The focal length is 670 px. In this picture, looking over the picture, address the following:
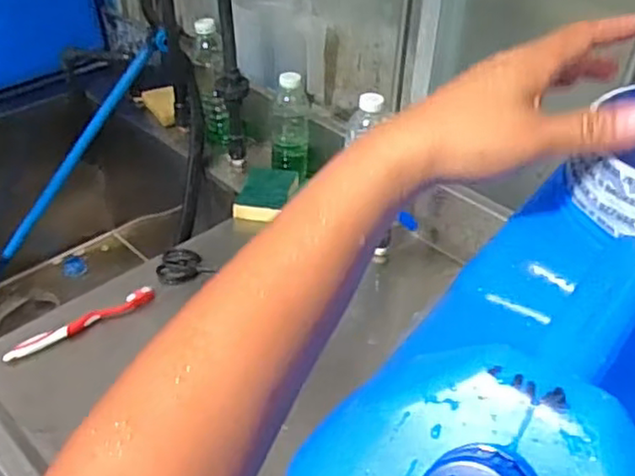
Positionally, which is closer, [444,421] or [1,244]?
[444,421]

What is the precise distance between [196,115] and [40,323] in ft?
1.509

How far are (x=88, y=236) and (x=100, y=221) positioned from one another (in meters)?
0.043

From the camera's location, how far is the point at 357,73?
1112 millimetres

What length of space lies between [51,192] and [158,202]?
448 mm

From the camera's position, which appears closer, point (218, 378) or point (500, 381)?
point (500, 381)

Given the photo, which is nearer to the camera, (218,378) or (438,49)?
(218,378)

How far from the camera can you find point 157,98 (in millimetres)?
1201

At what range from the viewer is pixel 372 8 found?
1.054m

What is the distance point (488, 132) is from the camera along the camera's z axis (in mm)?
309

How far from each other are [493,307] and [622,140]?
109mm

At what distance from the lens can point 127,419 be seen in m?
0.272

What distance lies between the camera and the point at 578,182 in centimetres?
35.5

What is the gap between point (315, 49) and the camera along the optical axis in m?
1.140

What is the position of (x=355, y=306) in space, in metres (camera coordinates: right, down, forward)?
(0.056, 0.101, 0.983)

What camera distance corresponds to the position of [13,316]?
1.303 m

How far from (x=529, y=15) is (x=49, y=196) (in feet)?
2.947

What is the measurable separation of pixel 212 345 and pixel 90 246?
4.211 ft

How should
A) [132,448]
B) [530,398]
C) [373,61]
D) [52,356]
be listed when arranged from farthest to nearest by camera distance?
[373,61], [52,356], [132,448], [530,398]

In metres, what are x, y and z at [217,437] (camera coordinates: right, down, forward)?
(-0.041, 0.081, 0.272)

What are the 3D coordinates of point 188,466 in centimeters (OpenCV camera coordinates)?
(-5.1, 9.1, 26.6)

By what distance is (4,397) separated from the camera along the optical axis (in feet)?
2.467

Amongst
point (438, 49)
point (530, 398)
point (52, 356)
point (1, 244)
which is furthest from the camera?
point (1, 244)
